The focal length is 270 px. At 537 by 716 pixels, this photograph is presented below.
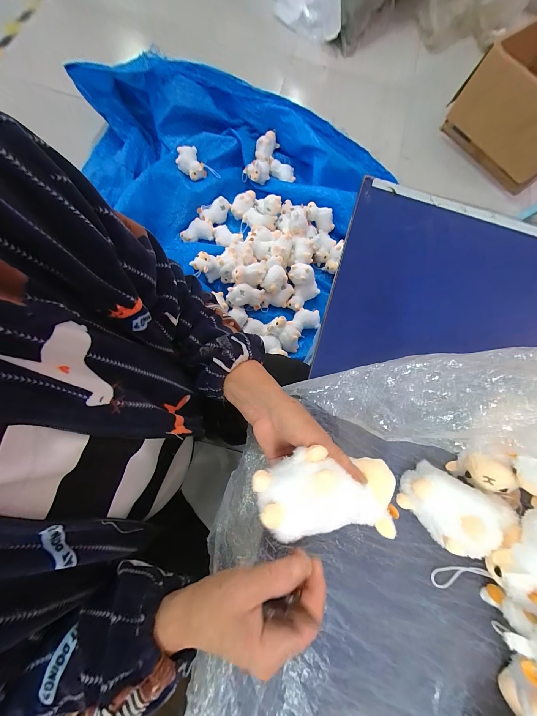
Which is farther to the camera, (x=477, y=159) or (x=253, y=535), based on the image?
(x=477, y=159)

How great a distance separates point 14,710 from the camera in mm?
206

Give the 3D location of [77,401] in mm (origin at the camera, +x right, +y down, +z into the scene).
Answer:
(-142, 32, 200)

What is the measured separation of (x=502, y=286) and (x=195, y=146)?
998 millimetres

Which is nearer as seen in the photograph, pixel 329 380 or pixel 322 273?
pixel 329 380

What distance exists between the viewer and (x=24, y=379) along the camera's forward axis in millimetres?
174

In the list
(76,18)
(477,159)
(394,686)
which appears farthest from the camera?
(477,159)

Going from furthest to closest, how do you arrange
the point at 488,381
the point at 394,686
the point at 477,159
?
1. the point at 477,159
2. the point at 394,686
3. the point at 488,381

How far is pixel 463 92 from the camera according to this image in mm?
1139

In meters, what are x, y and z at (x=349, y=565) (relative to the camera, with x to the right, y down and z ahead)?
(0.088, 0.226, 0.291)

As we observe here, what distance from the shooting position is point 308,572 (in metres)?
0.205

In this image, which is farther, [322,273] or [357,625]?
[322,273]

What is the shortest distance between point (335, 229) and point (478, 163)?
26.54 inches

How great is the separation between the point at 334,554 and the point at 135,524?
0.212 m

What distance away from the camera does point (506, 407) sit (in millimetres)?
221

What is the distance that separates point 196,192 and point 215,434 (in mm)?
850

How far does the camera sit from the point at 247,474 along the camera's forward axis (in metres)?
0.319

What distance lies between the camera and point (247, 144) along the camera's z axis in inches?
38.24

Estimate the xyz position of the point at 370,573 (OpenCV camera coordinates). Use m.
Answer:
(0.110, 0.232, 0.289)

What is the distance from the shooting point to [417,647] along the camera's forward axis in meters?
0.275

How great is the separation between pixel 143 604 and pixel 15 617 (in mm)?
83

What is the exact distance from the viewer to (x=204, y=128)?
0.888 metres

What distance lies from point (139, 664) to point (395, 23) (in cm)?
223.3
